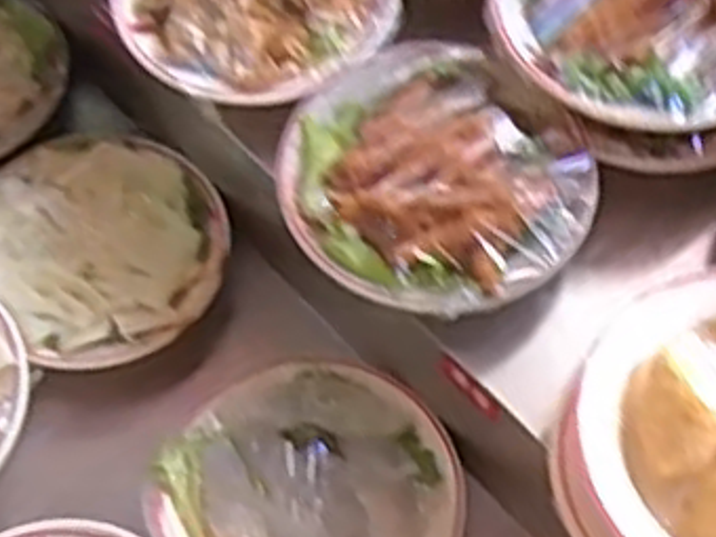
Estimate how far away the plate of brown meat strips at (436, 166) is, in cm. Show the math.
Endpoints: (274, 182), (600, 182)
True span ≈ 15.8 cm
Span in the image = 600 − 274 = 326 px
Focal length ≈ 1200 px
Depth = focal length × true span ÷ span in the image = 1200 × 15.8 ÷ 326 = 58.2 cm
